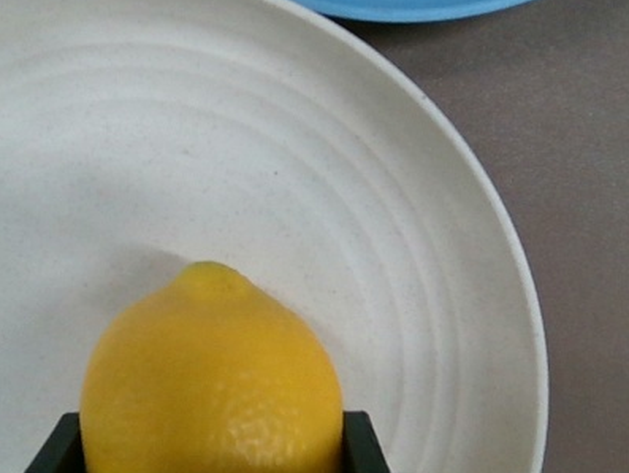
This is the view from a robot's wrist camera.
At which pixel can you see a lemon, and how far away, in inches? [214, 426], 5 in
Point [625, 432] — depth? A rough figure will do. approx. 8 in
